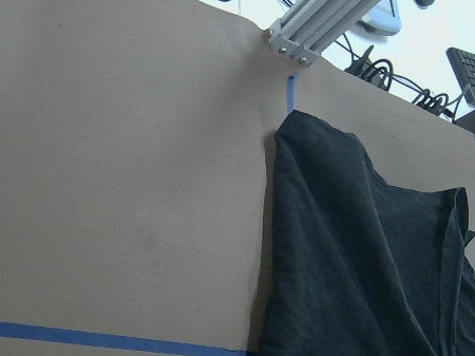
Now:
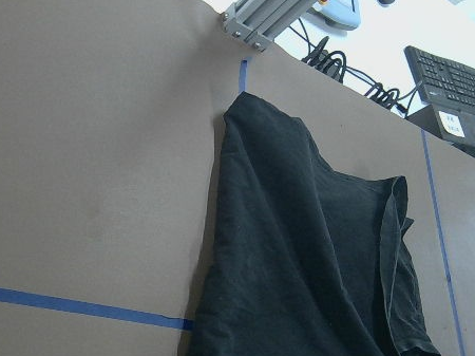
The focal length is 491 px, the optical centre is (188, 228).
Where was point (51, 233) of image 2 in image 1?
[110, 269]
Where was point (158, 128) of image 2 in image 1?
[210, 152]
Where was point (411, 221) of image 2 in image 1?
[473, 233]
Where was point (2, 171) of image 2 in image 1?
[59, 207]
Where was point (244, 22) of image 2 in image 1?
[290, 38]
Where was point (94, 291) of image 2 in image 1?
[155, 326]
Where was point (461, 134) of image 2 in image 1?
out of view
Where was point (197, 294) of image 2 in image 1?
[259, 324]
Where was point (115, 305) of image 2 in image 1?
[177, 341]
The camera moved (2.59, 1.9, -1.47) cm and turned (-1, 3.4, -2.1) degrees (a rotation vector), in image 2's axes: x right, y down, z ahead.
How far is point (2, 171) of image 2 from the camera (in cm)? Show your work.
In image 1: (59, 207)
Lens distortion: small
With the camera's turn undone = (59, 207) rotated by (1, -3.4, 2.1) degrees = (28, 193)
Shift in x = 28 - 2 = 26 px
Pixels from centre = 28 - 188 = -160 px
Depth = (focal length × move right - pixels from centre × move ahead) / shift = (491 × 2.59 - (-160) × (-1.47)) / 26 = (1271.69 - 235.2) / 26 = 1036.49 / 26 = 39.9 cm
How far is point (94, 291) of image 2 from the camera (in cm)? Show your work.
In image 1: (155, 326)
Lens distortion: small
With the camera's turn undone = (155, 326) rotated by (1, -3.4, 2.1) degrees = (122, 316)
Shift in x = 122 - 94 = 28 px
Pixels from centre = 122 - 188 = -66 px
Depth = (focal length × move right - pixels from centre × move ahead) / shift = (491 × 2.59 - (-66) × (-1.47)) / 28 = (1271.69 - 97.02) / 28 = 1174.67 / 28 = 42.0 cm
